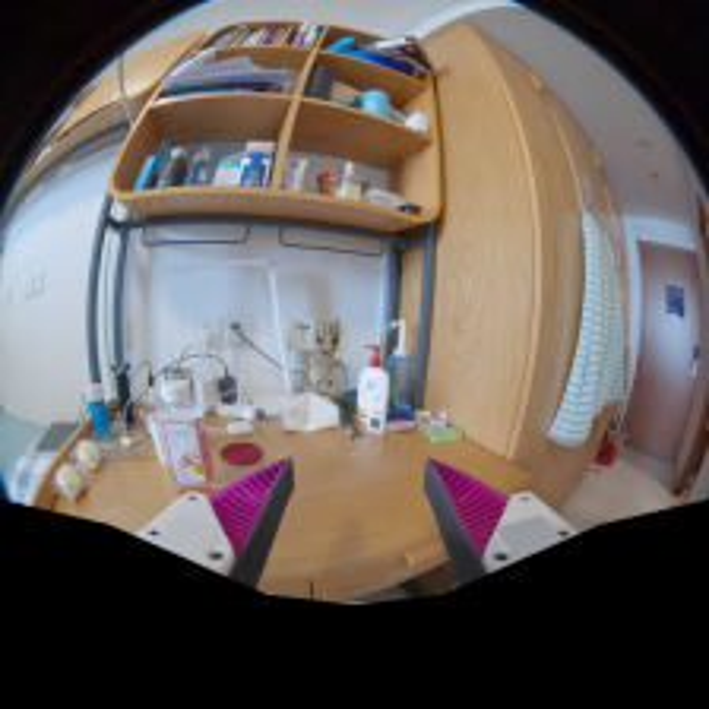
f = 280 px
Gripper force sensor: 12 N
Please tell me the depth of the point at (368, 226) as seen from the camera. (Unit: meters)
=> The camera is 0.68 m from the point at (368, 226).
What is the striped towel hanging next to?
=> The tall wooden wardrobe
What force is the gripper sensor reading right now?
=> The gripper force sensor reads 12 N.
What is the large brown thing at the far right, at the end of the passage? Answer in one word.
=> Door
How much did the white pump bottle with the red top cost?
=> I can't tell its price from the photo.
